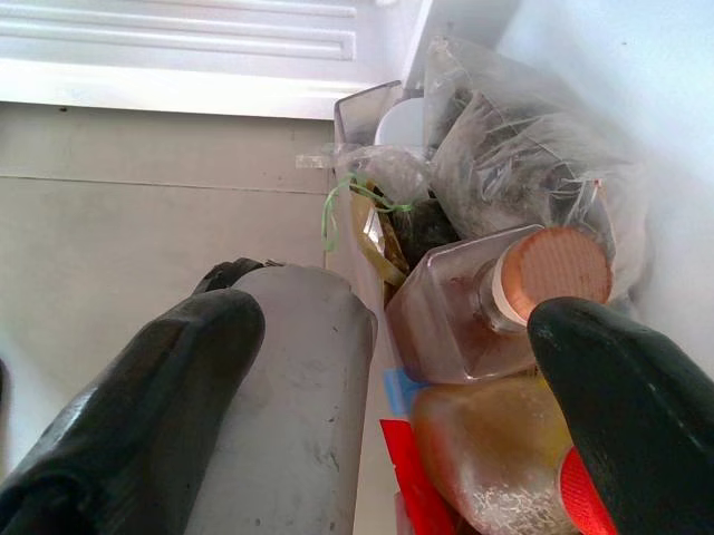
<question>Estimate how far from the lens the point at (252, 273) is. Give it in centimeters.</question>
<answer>~16.7 centimetres</answer>
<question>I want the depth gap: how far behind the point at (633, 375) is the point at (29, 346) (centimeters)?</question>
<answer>~36.7 centimetres</answer>
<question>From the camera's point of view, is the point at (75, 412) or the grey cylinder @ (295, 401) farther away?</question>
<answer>the grey cylinder @ (295, 401)</answer>
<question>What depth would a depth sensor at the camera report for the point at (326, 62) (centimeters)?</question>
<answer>~45.9 centimetres</answer>
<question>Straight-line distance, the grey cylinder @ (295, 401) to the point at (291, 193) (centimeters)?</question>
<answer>~38.3 centimetres</answer>
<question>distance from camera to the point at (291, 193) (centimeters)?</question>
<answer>~47.5 centimetres</answer>
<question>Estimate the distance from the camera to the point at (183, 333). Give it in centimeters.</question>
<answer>~7.2 centimetres</answer>
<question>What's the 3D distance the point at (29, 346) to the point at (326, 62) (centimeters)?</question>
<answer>~41.1 centimetres</answer>
